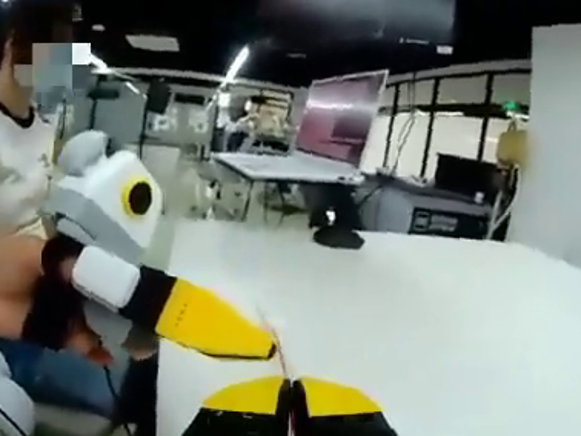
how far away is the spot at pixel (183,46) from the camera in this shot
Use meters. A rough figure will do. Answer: 4.5
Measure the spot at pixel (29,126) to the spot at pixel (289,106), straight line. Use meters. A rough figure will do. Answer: 5.3
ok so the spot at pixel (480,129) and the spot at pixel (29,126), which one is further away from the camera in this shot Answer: spot at pixel (480,129)
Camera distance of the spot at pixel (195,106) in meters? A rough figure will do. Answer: 5.4
